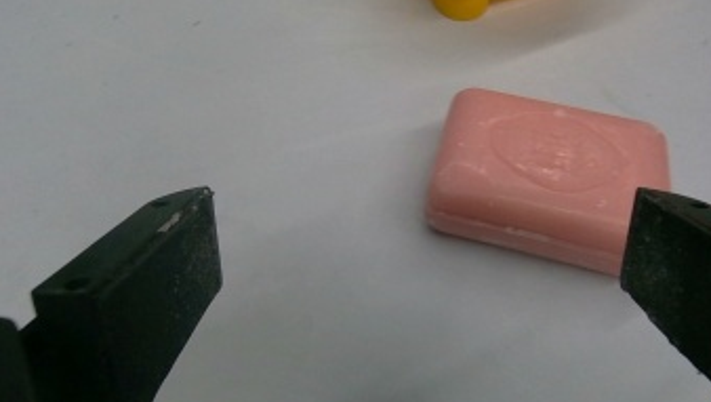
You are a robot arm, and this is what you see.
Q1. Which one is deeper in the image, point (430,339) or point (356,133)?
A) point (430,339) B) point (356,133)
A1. B)

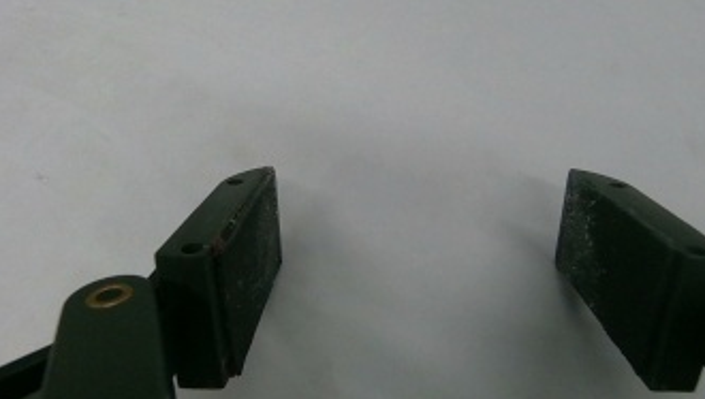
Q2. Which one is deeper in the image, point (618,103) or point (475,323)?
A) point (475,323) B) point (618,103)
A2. B)

